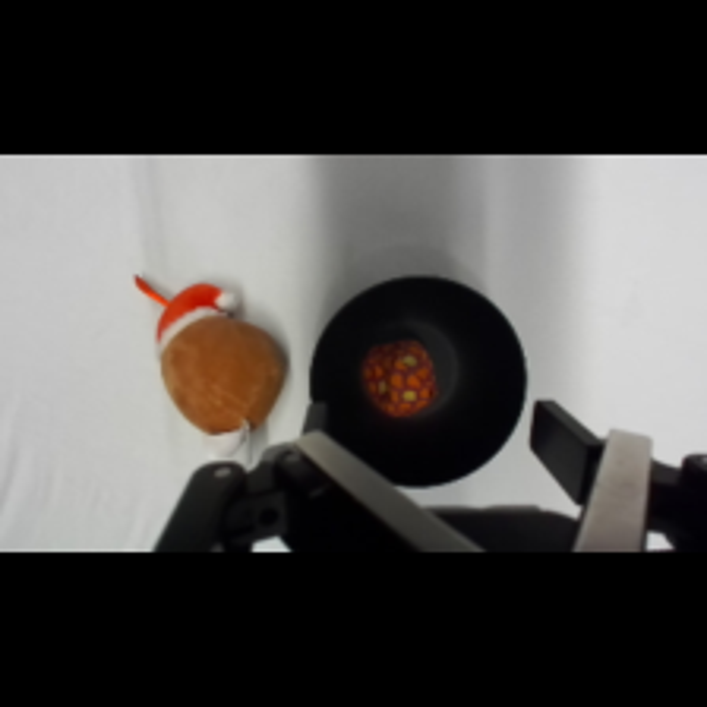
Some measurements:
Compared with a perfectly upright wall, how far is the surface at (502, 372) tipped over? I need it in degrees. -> 27
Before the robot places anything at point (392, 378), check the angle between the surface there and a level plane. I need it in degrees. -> 2
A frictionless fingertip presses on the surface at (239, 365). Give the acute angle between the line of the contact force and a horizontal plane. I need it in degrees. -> 65
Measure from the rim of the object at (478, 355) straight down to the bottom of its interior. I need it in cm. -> 5
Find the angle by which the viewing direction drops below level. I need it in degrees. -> 82
